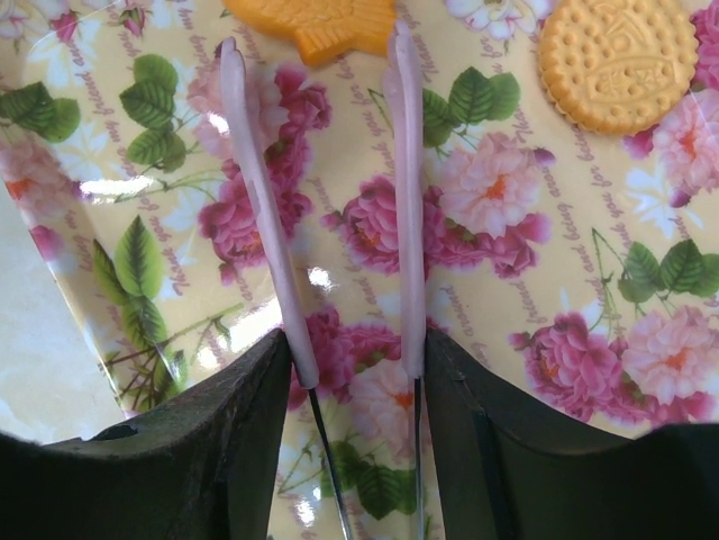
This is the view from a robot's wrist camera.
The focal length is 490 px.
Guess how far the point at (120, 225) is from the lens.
15.4 centimeters or so.

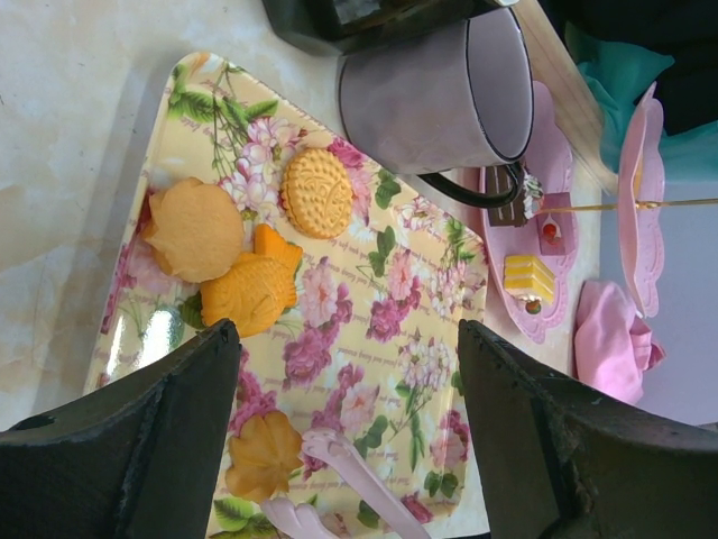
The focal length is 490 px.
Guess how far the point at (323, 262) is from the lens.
27.1 centimeters or so.

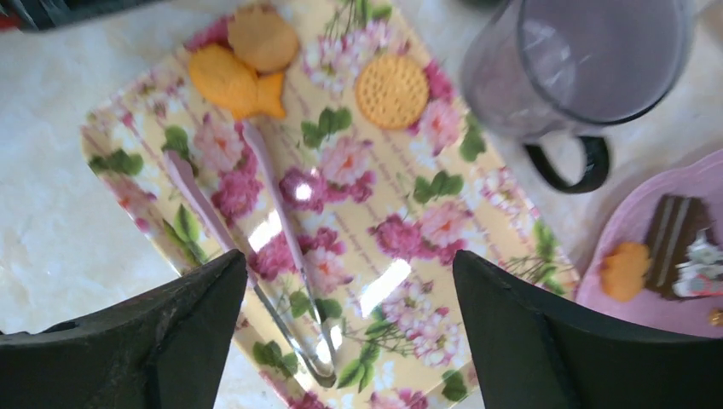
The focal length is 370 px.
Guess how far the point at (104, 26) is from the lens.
23.2 centimeters or so.

